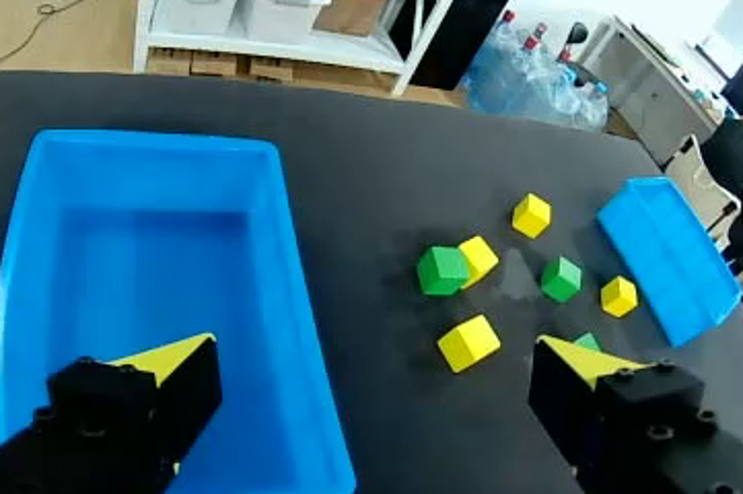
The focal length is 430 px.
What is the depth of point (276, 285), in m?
0.255
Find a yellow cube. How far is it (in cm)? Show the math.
Location: (470, 340)
Endpoints: (444, 357), (493, 329)
Size in pixels = √((493 − 444)² + (357 − 329)²) = 56 px
Actual size ≈ 4.3 cm
Distance = focal length × actual size / size in pixels = 430 × 4.3 / 56 = 33.0 cm
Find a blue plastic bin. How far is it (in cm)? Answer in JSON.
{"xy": [649, 221], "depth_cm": 46.4}
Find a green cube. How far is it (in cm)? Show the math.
Location: (443, 268)
Endpoints: (416, 271), (468, 271)
Size in pixels = 468 − 416 = 52 px
Actual size ≈ 4.2 cm
Distance = focal length × actual size / size in pixels = 430 × 4.2 / 52 = 34.7 cm
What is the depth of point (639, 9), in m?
2.373
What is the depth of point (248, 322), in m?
0.273
